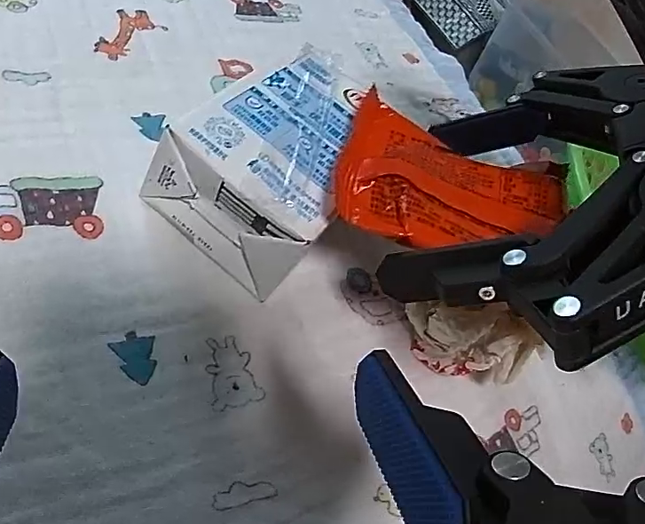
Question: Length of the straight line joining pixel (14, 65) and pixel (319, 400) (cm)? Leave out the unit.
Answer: 19.7

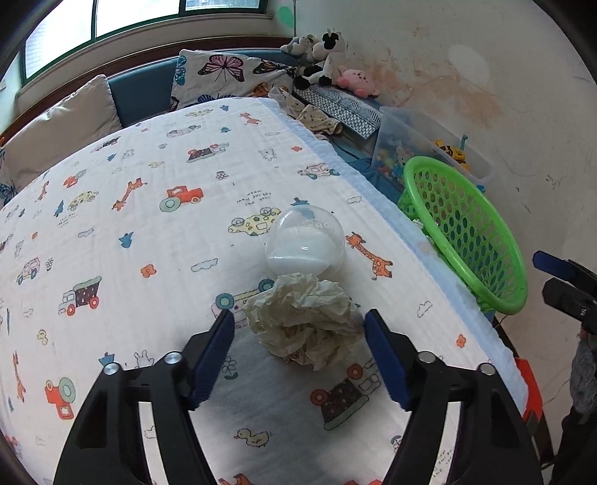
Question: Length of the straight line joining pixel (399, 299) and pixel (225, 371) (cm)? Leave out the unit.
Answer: 14.2

